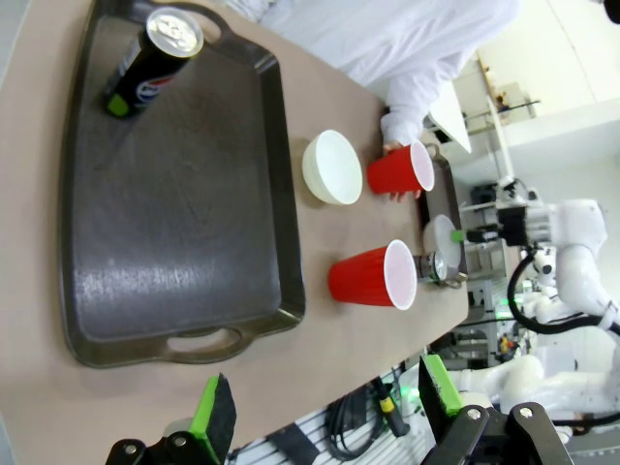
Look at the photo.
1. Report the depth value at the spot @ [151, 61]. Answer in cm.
22.8
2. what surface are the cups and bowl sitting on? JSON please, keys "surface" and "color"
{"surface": "table", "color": "tan"}
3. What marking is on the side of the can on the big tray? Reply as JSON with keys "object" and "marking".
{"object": "can", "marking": "Pepsi logo"}
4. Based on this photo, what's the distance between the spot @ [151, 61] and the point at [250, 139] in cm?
21.1
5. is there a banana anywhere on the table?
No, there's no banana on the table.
